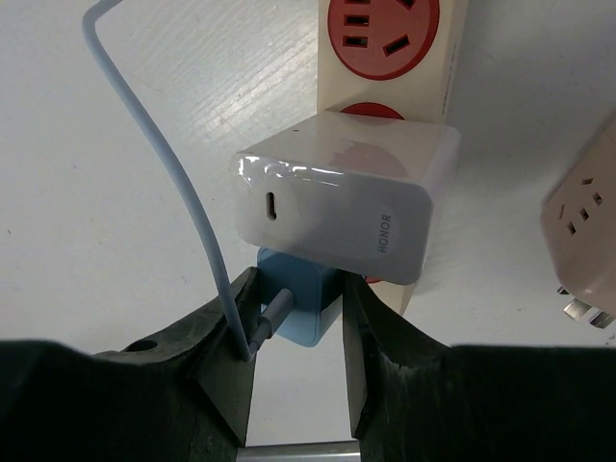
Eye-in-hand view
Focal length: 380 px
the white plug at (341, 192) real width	2.3 in
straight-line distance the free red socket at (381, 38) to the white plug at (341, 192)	2.3 in
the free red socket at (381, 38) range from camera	4.7 in
